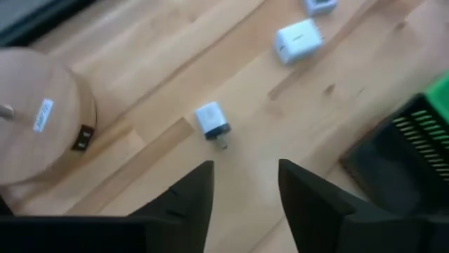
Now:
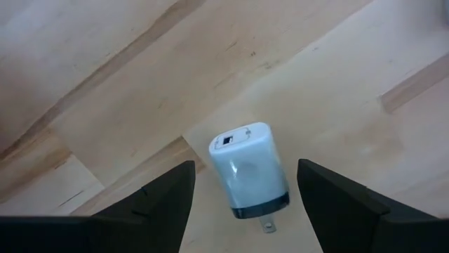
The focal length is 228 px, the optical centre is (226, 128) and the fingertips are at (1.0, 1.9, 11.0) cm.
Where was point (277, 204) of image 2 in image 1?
[223, 129]
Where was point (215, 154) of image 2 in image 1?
[196, 111]
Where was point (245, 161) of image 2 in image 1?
[208, 111]
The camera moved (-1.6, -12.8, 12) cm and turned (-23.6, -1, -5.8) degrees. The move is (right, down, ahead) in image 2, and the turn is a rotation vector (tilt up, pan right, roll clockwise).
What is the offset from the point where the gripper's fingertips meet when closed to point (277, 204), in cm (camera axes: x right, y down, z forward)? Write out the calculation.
Match in image 1: (223, 129)
Lens distortion: small
Without the rotation = (223, 129) rotated by (23.6, 1, 5.8) degrees = (232, 30)
Parallax in y = 30 - 204 = -174 px
Pixels from centre = 30 - 128 = -98 px
Depth = (focal length * move down - pixels from centre * move ahead) / parallax = (228 * (-12.8) - (-98) * 12) / (-174) = (-2918.4 - (-1176)) / (-174) = -1742.4 / (-174) = 10.0 cm
Right of the camera = (x - centre x) * depth / focal length = (277 - 226) * 10.0 / 228 = 2.2 cm
Down from the camera = (y - centre y) * depth / focal length = (204 - 128) * 10.0 / 228 = 3.3 cm
From the fingertips = (right, down, depth) - fingertips = (2.2, 3.3, 10.0) - (1.0, 1.9, 11.0) = (1.2, 1.4, -1.0) cm
Between the fingers? maybe
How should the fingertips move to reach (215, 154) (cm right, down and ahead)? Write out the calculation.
Match in image 1: (196, 111)
Lens distortion: small
Without the rotation = (196, 111) rotated by (23.6, 1, 5.8) degrees = (204, 4)
Parallax in y = 4 - 154 = -150 px
Pixels from centre = 4 - 128 = -124 px
Depth = (focal length * move down - pixels from centre * move ahead) / parallax = (228 * (-12.8) - (-124) * 12) / (-150) = (-2918.4 - (-1488)) / (-150) = -1430.4 / (-150) = 9.5 cm
Right of the camera = (x - centre x) * depth / focal length = (215 - 226) * 9.5 / 228 = -0.5 cm
Down from the camera = (y - centre y) * depth / focal length = (154 - 128) * 9.5 / 228 = 1.1 cm
From the fingertips = (right, down, depth) - fingertips = (-0.5, 1.1, 9.5) - (1.0, 1.9, 11.0) = (-1.5, -0.8, -1.5) cm
Between the fingers? maybe
